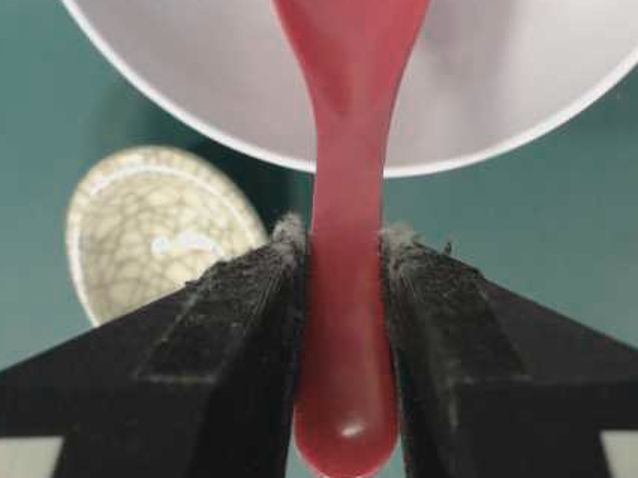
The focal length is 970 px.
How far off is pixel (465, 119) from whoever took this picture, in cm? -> approximately 22.6 cm
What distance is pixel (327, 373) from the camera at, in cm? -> approximately 15.9 cm
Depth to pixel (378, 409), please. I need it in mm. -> approximately 157 mm
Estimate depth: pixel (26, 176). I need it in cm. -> approximately 32.3 cm
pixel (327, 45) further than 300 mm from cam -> no
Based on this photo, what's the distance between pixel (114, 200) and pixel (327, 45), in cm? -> approximately 13.1 cm
